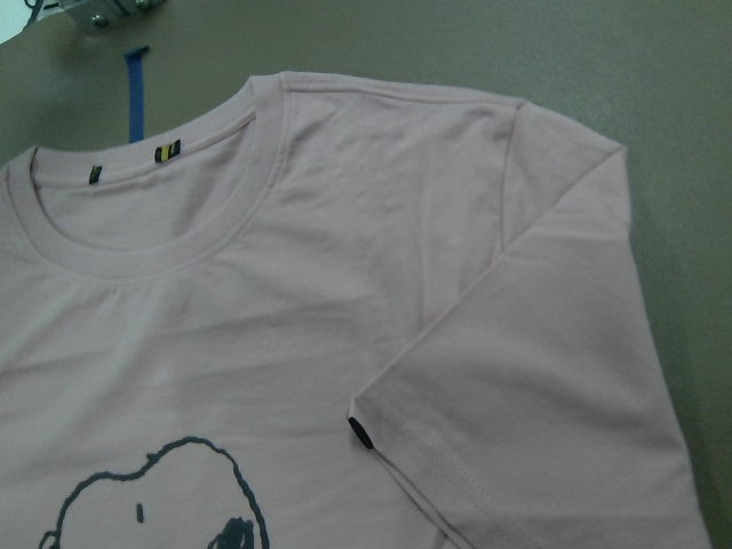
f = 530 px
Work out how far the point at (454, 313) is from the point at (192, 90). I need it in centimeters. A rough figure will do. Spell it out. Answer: Twenty-one centimetres.
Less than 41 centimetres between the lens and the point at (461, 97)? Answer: Yes.
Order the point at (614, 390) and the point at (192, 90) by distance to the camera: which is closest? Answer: The point at (614, 390).
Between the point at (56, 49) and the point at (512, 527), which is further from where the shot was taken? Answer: The point at (56, 49).
